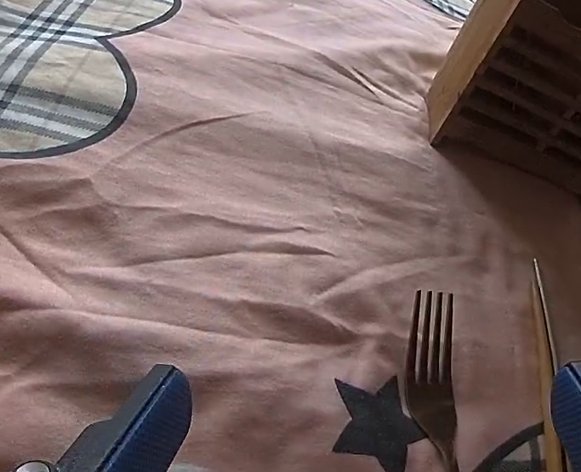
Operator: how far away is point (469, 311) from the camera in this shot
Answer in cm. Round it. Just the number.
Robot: 24
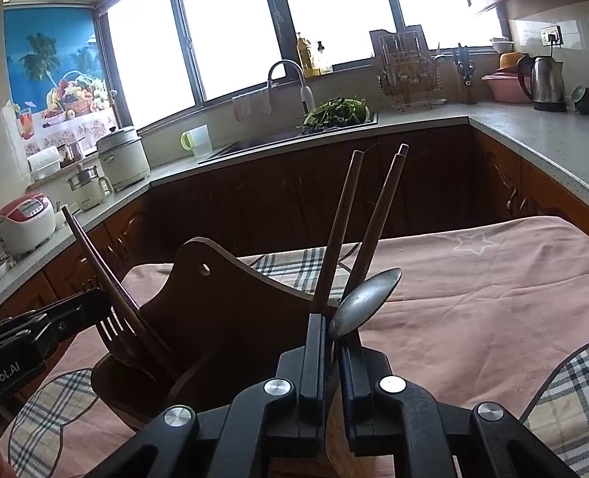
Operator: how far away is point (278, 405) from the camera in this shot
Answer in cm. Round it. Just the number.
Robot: 7
